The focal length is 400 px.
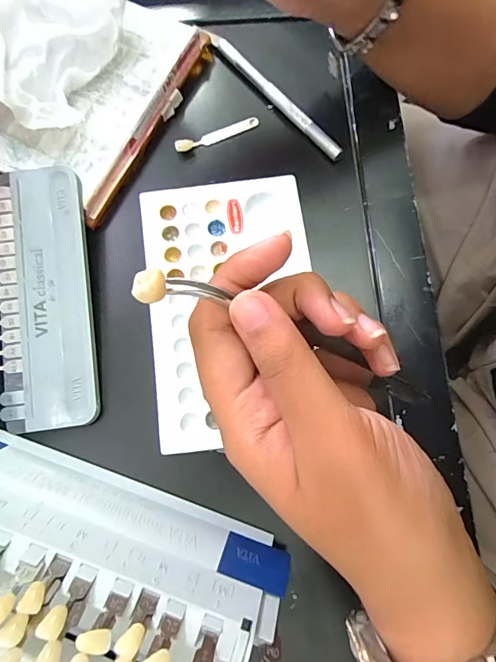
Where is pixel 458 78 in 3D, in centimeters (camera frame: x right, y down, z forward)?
(12.8, -15.2, 25.2)

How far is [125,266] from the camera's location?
0.839 feet

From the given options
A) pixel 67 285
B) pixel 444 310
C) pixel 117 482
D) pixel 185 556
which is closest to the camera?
pixel 185 556

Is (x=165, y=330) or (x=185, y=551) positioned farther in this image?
(x=165, y=330)

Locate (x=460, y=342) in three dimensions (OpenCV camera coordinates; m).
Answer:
(0.206, 0.013, 0.386)

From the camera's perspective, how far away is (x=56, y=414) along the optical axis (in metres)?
0.209

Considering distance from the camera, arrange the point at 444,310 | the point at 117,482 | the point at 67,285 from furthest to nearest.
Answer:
the point at 444,310, the point at 67,285, the point at 117,482

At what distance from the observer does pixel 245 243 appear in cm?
23.7

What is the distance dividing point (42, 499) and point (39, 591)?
1.69 inches

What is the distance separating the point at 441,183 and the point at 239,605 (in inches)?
13.74

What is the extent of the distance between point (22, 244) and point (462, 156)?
1.122 feet

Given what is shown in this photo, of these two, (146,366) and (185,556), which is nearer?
(185,556)

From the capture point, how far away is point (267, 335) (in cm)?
12.1

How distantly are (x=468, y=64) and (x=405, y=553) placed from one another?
270 mm

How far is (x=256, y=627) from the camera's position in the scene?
0.152 metres

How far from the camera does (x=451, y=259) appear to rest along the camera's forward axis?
35.3 cm

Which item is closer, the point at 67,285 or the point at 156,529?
the point at 156,529

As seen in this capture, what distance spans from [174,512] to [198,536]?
0.70 inches

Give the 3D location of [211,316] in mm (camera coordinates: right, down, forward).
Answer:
(-12, -4, 131)

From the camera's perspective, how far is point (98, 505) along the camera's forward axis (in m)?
0.183

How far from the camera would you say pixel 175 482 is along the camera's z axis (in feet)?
0.683

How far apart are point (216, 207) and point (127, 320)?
0.087 m

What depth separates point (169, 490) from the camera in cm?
20.4
